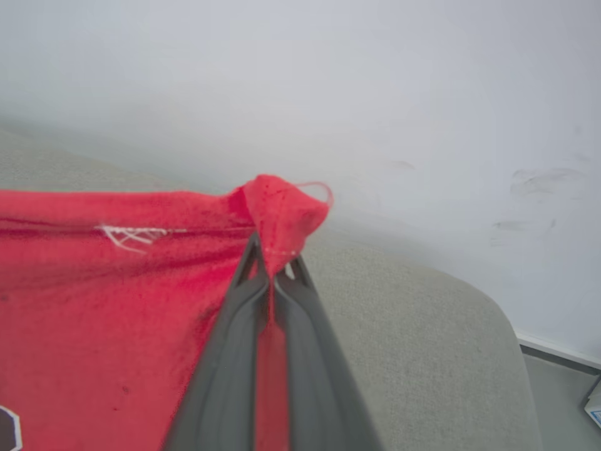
Pixel (474, 51) sits 0.377 m from the camera.
The estimated depth of pixel (410, 303) from the camera is 0.412 m.
Relative to the camera, pixel (384, 270) sits at a depth of 0.441 m.
The image puts pixel (501, 86) at a depth of 0.397 m.
